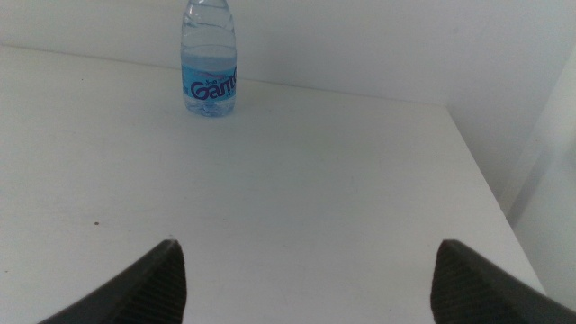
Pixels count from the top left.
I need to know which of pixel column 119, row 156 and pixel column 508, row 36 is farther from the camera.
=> pixel column 508, row 36
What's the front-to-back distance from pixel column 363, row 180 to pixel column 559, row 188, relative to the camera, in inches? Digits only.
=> 5.3
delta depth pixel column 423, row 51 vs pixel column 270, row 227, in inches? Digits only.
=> 9.4
